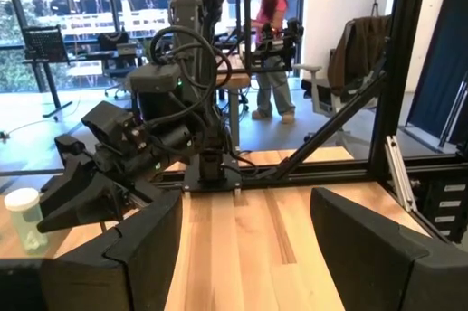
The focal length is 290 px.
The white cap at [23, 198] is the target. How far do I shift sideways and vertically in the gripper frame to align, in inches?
You'd move 7.6 in to the left and 3.1 in down.
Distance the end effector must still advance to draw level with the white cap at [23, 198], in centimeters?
14.3 cm in the pointing direction.
